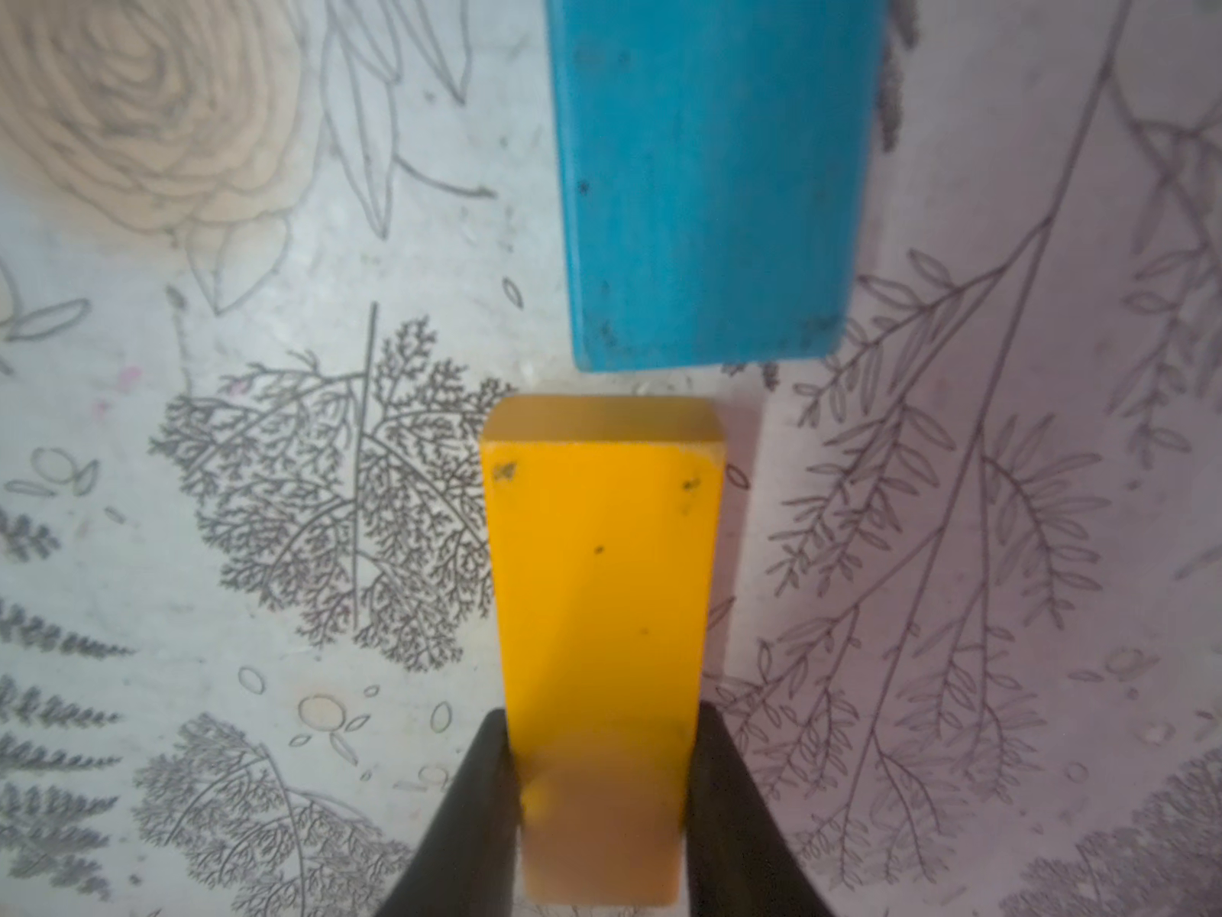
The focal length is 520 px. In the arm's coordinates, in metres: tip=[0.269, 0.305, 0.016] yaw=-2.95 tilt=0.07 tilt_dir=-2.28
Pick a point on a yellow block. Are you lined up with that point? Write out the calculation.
Yellow block: at (602, 571)
Spot straight below the gripper: (600, 743)
Gap right in the picture ≈ -0.001 m
Gap up in the picture ≈ 0.043 m
Picture right, in the arm's axes = (cos(yaw), sin(yaw)) = (cos(-2.95), sin(-2.95)) = (-0.982, -0.190)
Picture up, in the arm's axes = (-sin(yaw), cos(yaw)) = (0.190, -0.982)
Move = gap right × picture right + gap up × picture up = -0.001 × (-0.982, -0.190) + 0.043 × (0.190, -0.982) = (0.009, -0.042) m
Goal = tip + move = (0.269, 0.305) + (0.009, -0.042) = (0.278, 0.263) m
Length of the move = √(0.009² + (-0.042)²) = 0.043 m
Lined up (within 0.02 m)? 0.043 ≥ 0.02, so no
